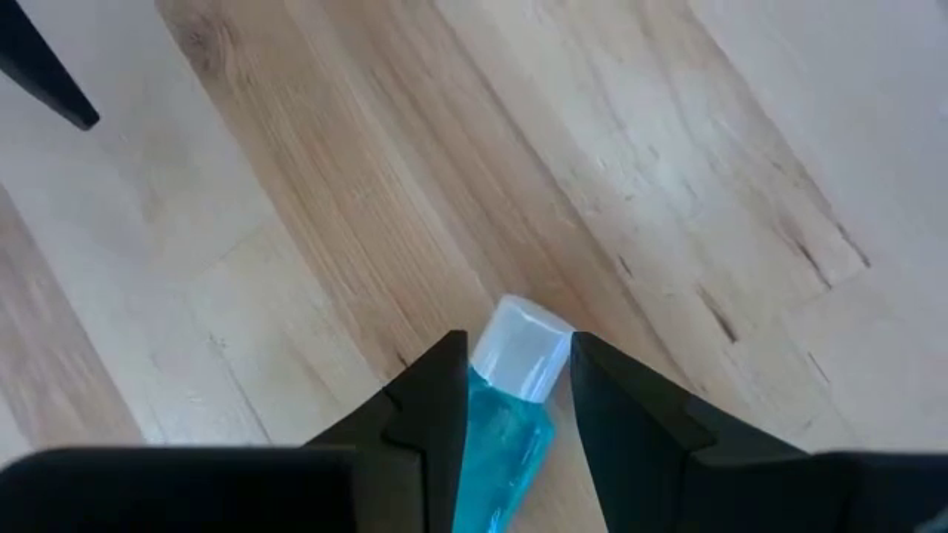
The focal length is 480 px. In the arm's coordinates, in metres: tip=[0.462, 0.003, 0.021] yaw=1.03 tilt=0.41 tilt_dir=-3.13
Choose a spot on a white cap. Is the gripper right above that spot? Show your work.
White cap: pixel (522, 353)
Spot straight below the gripper: (528, 338)
Error right in the picture: about -0.001 m
Error up in the picture: about -0.004 m
Picture right, in the arm's axes = (cos(yaw), sin(yaw)) = (cos(1.03), sin(1.03)) = (0.515, 0.857)
Picture up, in the arm's axes = (-sin(yaw), cos(yaw)) = (-0.857, 0.515)
Move = error right * picture right + error up * picture up = -0.001 * (0.515, 0.857) + (-0.004) * (-0.857, 0.515) = (0.003, -0.003) m
Target = tip + move = (0.462, 0.003) + (0.003, -0.003) = (0.465, 0.000) m
Distance to move = sqrt(0.003^2 + (-0.003)^2) = 0.004 m
Lined up (within 0.02 m)? 0.004 < 0.02, so yes
